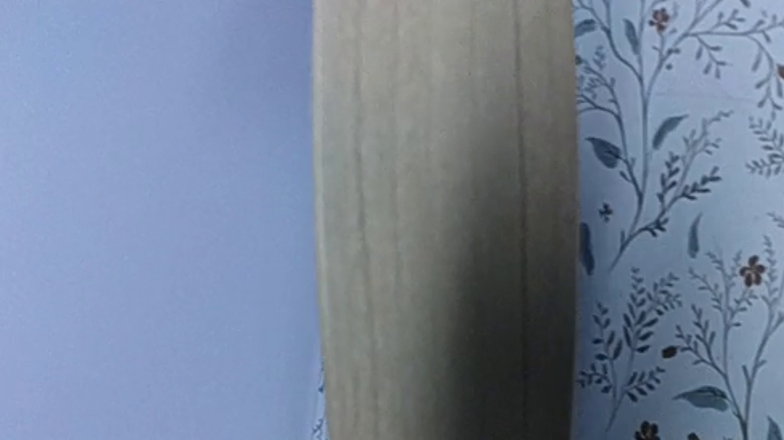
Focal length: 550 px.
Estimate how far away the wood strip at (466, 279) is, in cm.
7.4
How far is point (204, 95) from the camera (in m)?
0.525
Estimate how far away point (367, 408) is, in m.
0.072
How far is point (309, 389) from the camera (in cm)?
65.2
